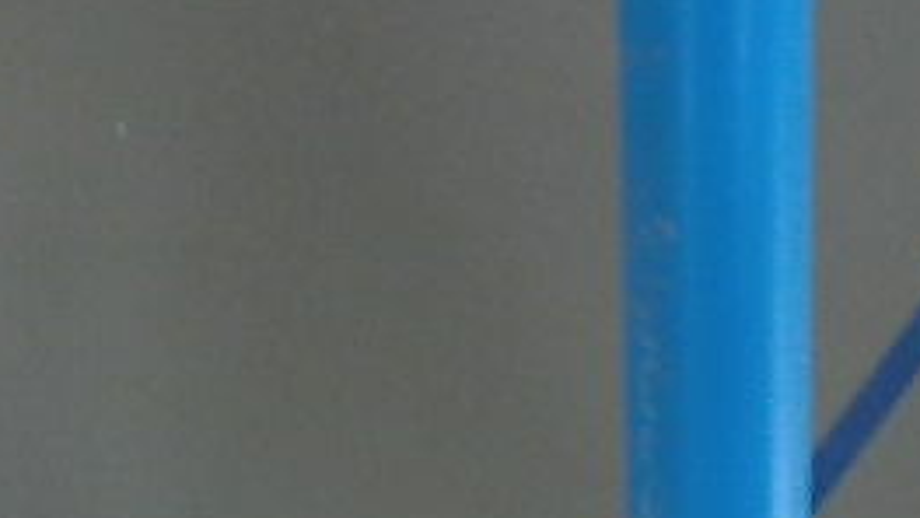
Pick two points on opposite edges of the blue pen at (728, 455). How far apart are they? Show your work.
Actual size ≈ 1.5 cm
Opposite edges: (627, 455), (806, 455)
Apparent size = 806 − 627 = 179 px
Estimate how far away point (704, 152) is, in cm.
12.0
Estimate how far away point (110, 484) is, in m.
0.39
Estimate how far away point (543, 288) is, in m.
0.38
